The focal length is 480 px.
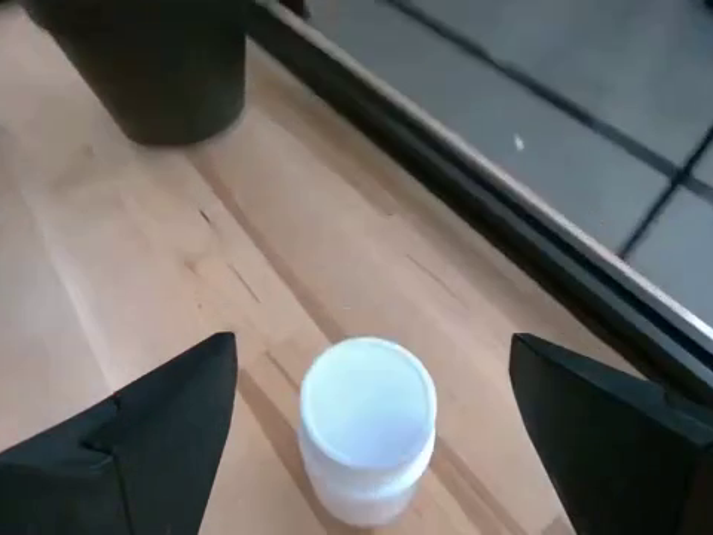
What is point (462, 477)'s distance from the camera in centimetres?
18.4

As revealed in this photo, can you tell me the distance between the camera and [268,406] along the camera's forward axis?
199mm

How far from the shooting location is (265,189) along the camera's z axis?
27.9 centimetres

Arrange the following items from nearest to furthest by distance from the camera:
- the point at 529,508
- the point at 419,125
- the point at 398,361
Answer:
the point at 398,361 → the point at 529,508 → the point at 419,125

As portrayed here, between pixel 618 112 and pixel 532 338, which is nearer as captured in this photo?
pixel 532 338

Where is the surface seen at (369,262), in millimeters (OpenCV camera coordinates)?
(6, -3, 247)

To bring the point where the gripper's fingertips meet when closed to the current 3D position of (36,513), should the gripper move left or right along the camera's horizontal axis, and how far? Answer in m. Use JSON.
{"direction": "left", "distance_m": 0.036}

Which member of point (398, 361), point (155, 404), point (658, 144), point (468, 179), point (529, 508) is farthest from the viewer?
point (658, 144)

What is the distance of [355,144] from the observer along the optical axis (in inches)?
12.01

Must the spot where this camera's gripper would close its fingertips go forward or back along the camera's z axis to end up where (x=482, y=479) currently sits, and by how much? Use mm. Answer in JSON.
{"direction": "forward", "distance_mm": 74}

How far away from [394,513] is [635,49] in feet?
7.18

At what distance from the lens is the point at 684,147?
1.51 m

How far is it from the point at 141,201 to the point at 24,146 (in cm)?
10.3

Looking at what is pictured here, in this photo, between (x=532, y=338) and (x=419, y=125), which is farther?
(x=419, y=125)

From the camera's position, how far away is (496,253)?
252mm

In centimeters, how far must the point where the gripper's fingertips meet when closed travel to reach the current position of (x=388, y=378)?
2.4

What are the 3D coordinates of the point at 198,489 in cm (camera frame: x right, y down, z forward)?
(-2.8, 3.9, 8.2)

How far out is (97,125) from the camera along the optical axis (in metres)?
0.32

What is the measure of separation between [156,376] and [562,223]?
0.22 meters

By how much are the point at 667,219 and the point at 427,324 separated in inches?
54.35

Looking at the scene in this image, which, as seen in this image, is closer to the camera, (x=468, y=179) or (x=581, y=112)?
(x=468, y=179)

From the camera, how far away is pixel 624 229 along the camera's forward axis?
4.270 ft

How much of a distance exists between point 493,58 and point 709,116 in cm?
73.1

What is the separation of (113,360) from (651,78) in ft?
6.74

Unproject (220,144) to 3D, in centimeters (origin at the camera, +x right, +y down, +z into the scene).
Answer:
(-8.7, -7.8, 30.3)

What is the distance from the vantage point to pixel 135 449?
61mm

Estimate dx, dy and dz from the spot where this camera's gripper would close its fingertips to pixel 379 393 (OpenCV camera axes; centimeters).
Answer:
(0.0, 1.4, 1.9)
